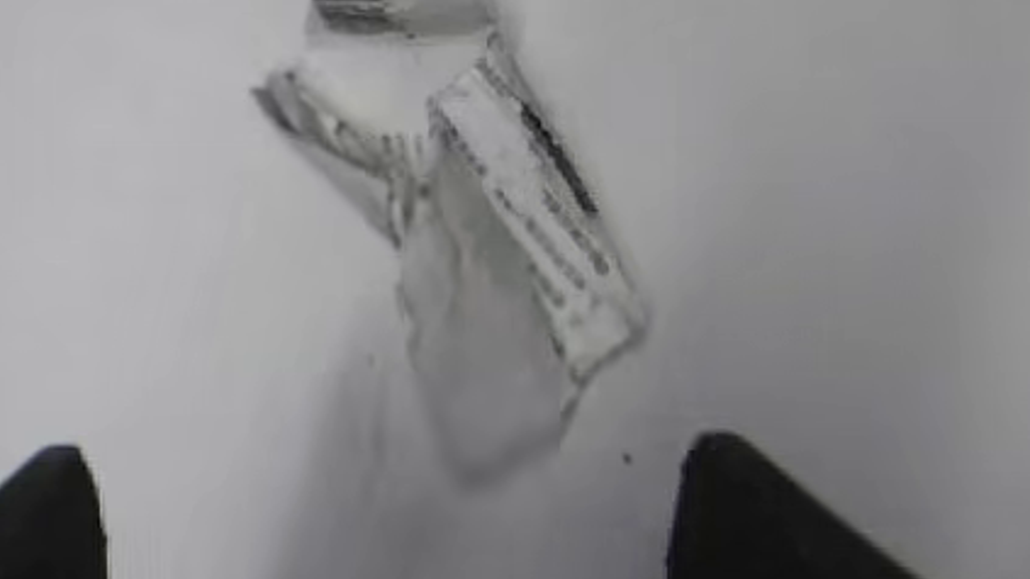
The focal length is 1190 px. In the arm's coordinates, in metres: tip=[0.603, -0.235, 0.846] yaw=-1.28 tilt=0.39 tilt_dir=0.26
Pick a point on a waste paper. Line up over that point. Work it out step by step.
Waste paper: at (454, 237)
Going straight down, the gripper lands at: (384, 451)
Gap right in the picture ≈ 0.010 m
Gap up in the picture ≈ 0.030 m
Picture right, in the arm's axes = (cos(yaw), sin(yaw)) = (cos(-1.28), sin(-1.28)) = (0.287, -0.958)
Picture up, in the arm's axes = (-sin(yaw), cos(yaw)) = (0.958, 0.287)
Move = gap right * picture right + gap up * picture up = 0.010 * (0.287, -0.958) + 0.030 * (0.958, 0.287) = (0.032, -0.001) m
New position = tip + move = (0.603, -0.235) + (0.032, -0.001) = (0.635, -0.236) m
Distance to move = sqrt(0.032^2 + (-0.001)^2) = 0.032 m
Lined up before moving (within 0.02 m)? 0.032 >= 0.02, so no
